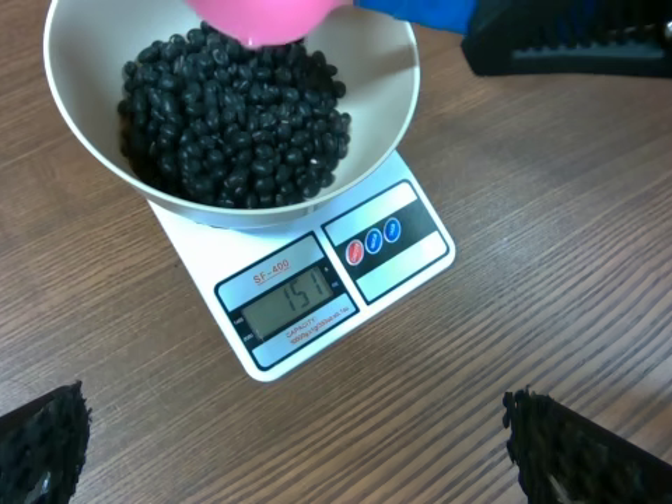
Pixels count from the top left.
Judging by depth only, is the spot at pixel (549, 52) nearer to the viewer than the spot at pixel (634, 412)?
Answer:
yes
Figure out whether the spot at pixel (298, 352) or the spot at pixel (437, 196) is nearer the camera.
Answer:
spot at pixel (298, 352)
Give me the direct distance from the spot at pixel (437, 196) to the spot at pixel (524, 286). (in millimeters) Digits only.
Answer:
85
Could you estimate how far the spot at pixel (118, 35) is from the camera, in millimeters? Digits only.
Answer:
234
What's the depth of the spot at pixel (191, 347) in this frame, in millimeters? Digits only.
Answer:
259
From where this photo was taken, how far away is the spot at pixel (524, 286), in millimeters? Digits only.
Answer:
318
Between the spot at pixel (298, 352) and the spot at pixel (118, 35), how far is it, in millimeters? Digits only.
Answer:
197
